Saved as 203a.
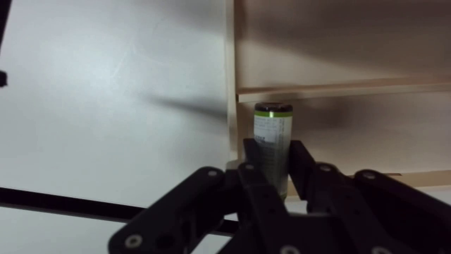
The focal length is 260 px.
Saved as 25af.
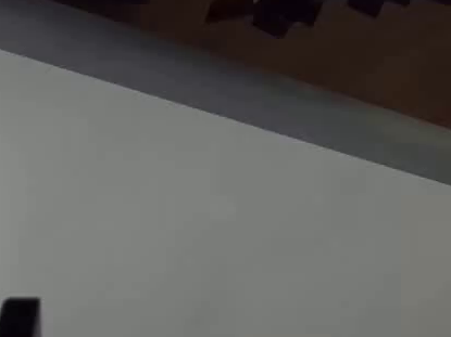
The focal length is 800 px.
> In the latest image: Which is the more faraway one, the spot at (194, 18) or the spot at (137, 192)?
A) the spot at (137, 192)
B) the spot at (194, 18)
B
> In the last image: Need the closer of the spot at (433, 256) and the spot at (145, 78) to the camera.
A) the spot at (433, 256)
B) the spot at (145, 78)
B
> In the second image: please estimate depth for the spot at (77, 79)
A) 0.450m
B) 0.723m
A
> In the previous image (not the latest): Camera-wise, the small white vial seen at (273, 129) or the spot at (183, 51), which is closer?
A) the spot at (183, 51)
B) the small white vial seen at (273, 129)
B
